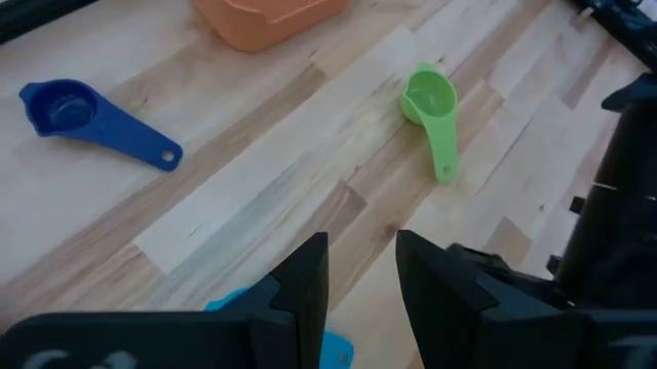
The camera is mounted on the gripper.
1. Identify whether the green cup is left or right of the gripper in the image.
right
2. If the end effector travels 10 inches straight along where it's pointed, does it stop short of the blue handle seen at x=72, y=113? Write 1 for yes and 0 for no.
0
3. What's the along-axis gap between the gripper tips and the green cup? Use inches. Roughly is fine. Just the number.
13
